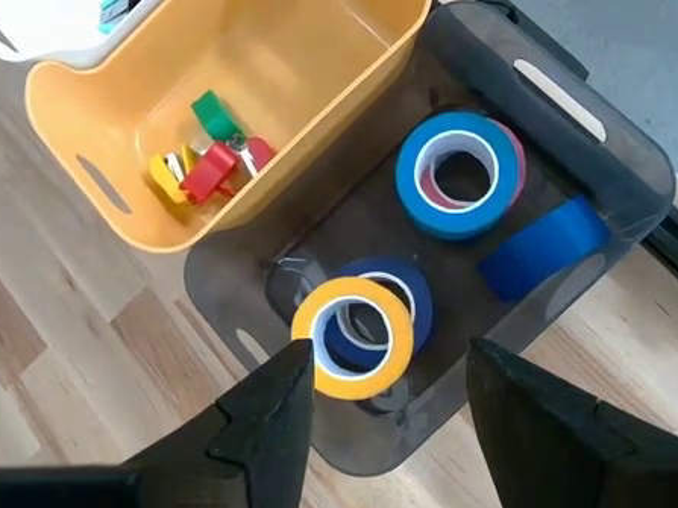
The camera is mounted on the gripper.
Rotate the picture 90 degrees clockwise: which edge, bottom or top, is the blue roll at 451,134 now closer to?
Bottom.
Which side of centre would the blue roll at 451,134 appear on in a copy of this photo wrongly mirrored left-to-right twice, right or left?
Right.
